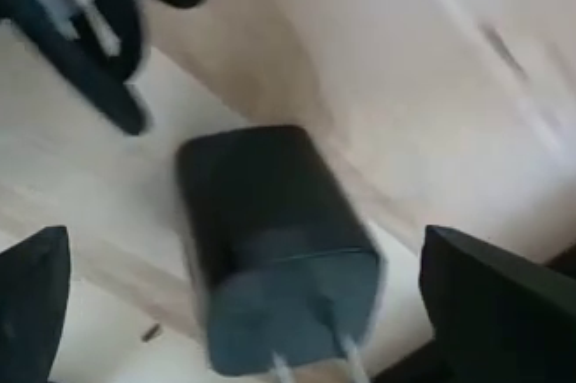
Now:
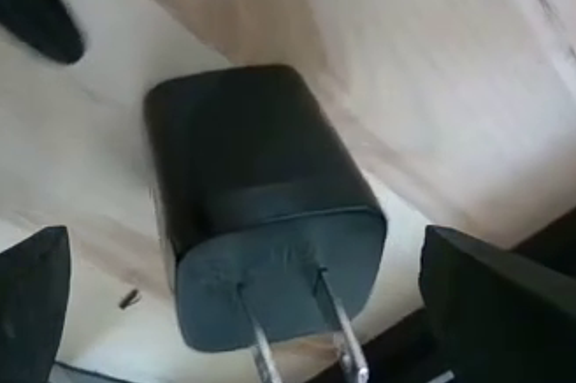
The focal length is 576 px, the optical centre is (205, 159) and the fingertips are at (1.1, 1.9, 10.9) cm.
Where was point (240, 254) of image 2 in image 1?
[260, 289]
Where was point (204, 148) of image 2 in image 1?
[229, 196]
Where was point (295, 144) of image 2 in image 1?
[305, 193]
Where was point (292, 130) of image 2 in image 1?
[301, 181]
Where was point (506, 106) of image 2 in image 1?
[490, 160]
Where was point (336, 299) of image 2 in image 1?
[344, 330]
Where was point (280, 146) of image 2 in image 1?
[291, 194]
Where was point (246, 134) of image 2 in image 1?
[265, 185]
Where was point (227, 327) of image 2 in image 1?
[249, 352]
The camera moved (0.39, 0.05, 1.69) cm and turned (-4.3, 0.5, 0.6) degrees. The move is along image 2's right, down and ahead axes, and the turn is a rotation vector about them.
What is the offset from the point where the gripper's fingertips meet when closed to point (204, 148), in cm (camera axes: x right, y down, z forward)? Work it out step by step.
Match in image 1: (229, 196)
Lens distortion: small
Corrected for the turn = (229, 196) rotated by (4.3, -0.5, -0.6) degrees = (224, 152)
Parallax in x = 224 − 204 = 20 px
Pixels from centre = 224 − 205 = 19 px
Depth = (focal length × move right − pixels from centre × move ahead) / parallax = (576 × 0.39 − 19 × 1.69) / 20 = (224.64 − 32.11) / 20 = 192.53 / 20 = 9.6 cm
Right of the camera = (x − centre x) × depth / focal length = (204 − 205) × 9.6 / 576 = 0.0 cm
Down from the camera = (y − centre y) × depth / focal length = (148 − 159) × 9.6 / 576 = -0.2 cm
Offset = (right, down, depth) − fingertips = (0.0, -0.2, 9.6) − (1.1, 1.9, 10.9) = (-1.1, -2.1, -1.3) cm
Between the fingers? no
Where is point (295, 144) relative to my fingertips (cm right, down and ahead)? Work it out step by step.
Match in image 1: (305, 193)
Lens distortion: small
Corrected for the turn = (305, 193) rotated by (4.3, -0.5, -0.6) degrees = (300, 149)
Parallax in x = 300 − 295 = 5 px, too small to triangulate
Depth ≈ 9.1 cm
Right of the camera = (x − centre x) × depth / focal length = (295 − 205) × 9.1 / 576 = 1.4 cm
Down from the camera = (y − centre y) × depth / focal length = (144 − 159) × 9.1 / 576 = -0.2 cm
Offset = (right, down, depth) − fingertips = (1.4, -0.2, 9.1) − (1.1, 1.9, 10.9) = (0.3, -2.1, -1.8) cm
Between the fingers? no
